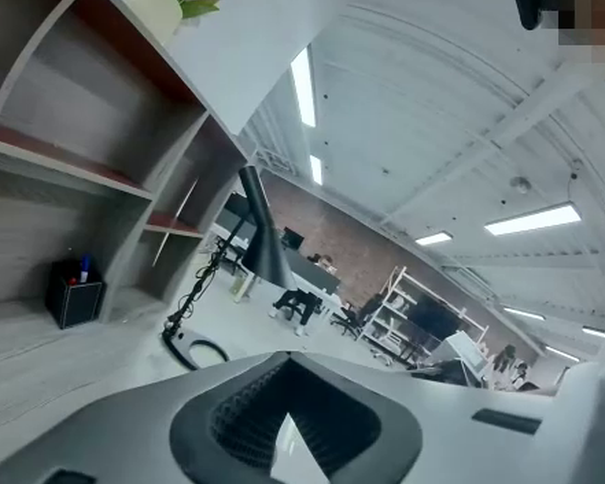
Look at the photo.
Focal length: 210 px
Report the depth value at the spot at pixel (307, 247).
4.850 meters.

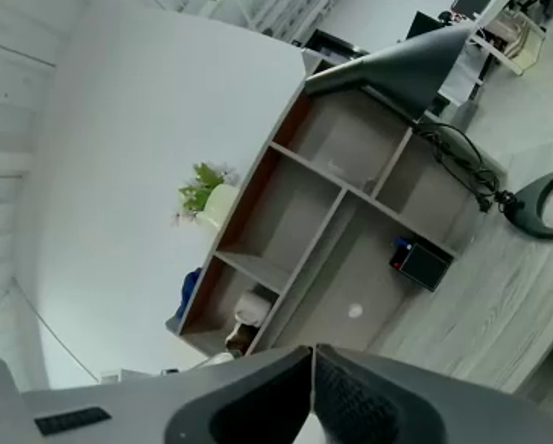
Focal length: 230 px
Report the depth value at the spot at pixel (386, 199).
0.599 meters.

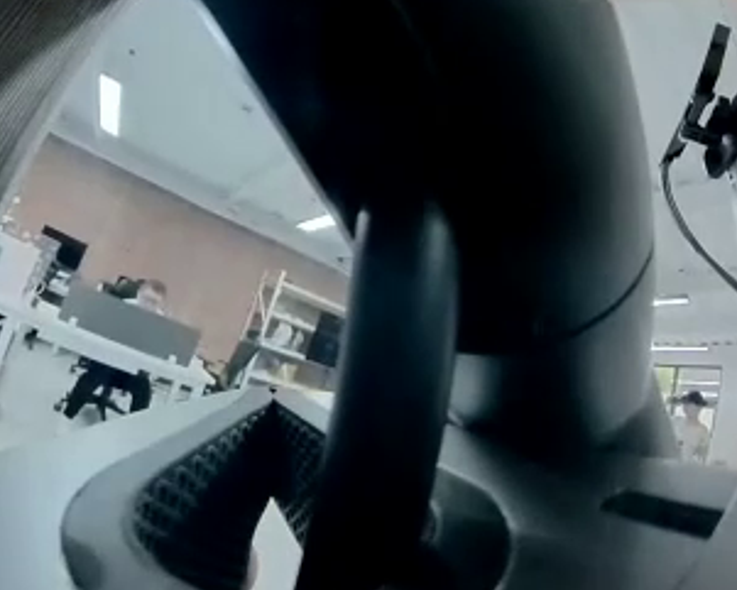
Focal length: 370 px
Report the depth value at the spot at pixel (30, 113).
0.089 meters.

